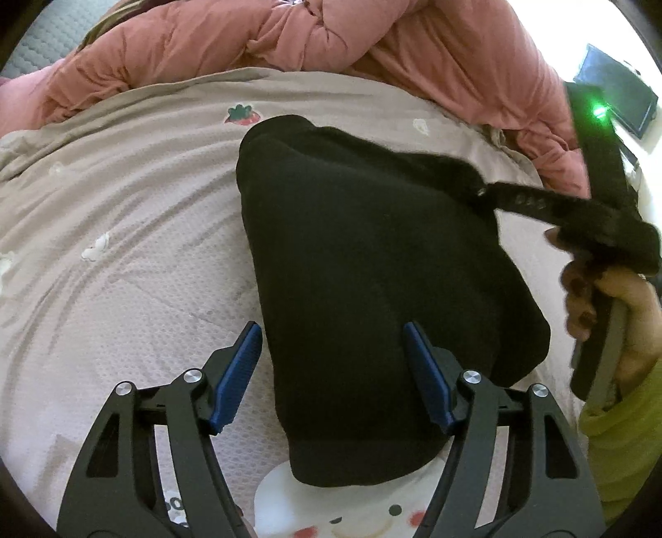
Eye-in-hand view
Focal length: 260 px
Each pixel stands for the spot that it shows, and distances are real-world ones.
Length of the straight line joining pixel (x=325, y=455) and pixel (x=285, y=142)? Tell me briefly. -> Straight line: 179 mm.
Can you tell me which is farther away, pixel (x=348, y=414) or pixel (x=294, y=159)? Tell me briefly. -> Pixel (x=294, y=159) lies farther out.
How far into the scene is pixel (x=549, y=288), counting from the camera? Tell me briefly. -> Maybe 225 mm.
Can you tell how far pixel (x=296, y=304) is from the camera? Tell me briefly. -> Pixel (x=296, y=304) sits about 102 mm away.
By how much does the camera's distance to pixel (x=324, y=123) exceed its distance to pixel (x=325, y=455)? Tell me briefly. -> It's 233 mm farther away.
What depth does the camera see pixel (x=285, y=142) at? Tell me briefly. -> That's 160 mm.
